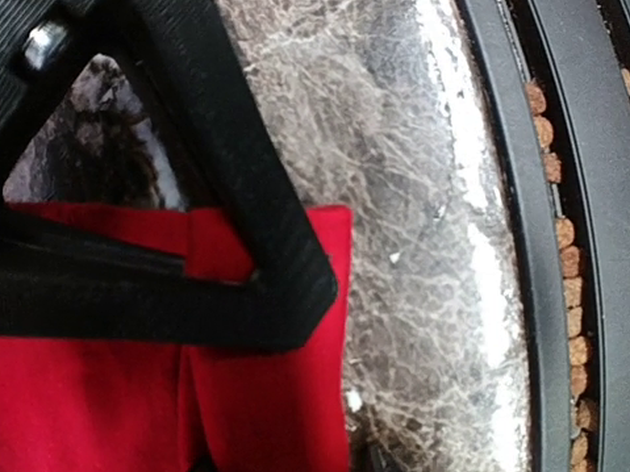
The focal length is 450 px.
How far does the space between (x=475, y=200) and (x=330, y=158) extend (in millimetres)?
34

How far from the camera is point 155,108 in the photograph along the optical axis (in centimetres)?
6.0

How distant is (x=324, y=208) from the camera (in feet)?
0.31

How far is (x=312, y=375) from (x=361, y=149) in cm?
4.9

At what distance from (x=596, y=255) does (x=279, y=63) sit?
3.46 inches

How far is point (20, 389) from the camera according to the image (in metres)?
0.10

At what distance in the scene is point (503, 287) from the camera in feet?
0.31

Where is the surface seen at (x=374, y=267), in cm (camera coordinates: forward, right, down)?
(9.9, 1.3, 0.7)

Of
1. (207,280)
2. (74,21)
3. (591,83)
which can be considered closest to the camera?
(74,21)

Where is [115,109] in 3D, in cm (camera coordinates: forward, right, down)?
(10.5, -5.1, -3.3)

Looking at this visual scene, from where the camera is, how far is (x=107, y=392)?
0.10 m

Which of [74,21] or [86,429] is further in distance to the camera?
[86,429]

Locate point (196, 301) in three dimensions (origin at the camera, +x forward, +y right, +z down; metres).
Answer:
(0.066, -0.018, 0.010)

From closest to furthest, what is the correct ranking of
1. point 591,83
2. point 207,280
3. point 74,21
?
point 74,21, point 207,280, point 591,83

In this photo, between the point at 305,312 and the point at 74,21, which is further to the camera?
the point at 305,312

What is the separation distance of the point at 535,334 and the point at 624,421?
3.9 centimetres

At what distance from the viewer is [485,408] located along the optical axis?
3.78 inches

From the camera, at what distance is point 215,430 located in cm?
8.4

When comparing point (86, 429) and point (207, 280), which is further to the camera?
point (86, 429)

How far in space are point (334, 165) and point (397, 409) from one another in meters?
0.06

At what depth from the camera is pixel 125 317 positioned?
0.06 meters

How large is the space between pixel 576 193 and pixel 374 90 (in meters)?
0.05

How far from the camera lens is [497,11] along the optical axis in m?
0.10
